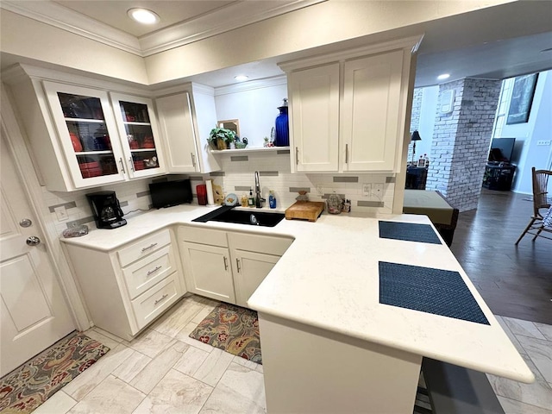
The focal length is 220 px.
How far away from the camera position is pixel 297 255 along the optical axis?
138 centimetres

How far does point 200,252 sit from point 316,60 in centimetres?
189

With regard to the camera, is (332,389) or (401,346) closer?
(401,346)

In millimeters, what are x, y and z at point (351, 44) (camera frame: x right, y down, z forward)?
(492, -1059, 1464)

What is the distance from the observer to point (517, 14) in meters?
1.18

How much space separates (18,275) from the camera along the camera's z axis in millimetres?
1746

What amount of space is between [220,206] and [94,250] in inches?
47.2

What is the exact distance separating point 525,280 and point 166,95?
14.3 feet

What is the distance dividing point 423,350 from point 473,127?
5254 mm

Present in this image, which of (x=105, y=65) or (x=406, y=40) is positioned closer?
(x=406, y=40)

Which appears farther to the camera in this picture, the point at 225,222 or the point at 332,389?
the point at 225,222

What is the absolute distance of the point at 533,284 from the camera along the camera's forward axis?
2453 millimetres

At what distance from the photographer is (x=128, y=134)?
7.05 feet

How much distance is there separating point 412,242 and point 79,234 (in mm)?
2603

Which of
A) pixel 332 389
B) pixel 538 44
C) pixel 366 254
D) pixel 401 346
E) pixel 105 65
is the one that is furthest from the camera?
pixel 538 44

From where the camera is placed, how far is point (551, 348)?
5.69ft

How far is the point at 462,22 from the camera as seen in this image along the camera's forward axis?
125cm

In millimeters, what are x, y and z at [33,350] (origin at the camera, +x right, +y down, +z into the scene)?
(-2001, 1184, 1853)

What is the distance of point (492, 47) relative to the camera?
2.49 m

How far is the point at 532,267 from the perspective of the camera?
2.72 m

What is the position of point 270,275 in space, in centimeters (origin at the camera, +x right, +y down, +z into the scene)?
(-3, 36, 119)

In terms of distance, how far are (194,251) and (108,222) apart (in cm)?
80

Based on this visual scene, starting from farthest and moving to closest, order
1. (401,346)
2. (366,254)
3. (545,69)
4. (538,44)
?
(545,69) → (538,44) → (366,254) → (401,346)
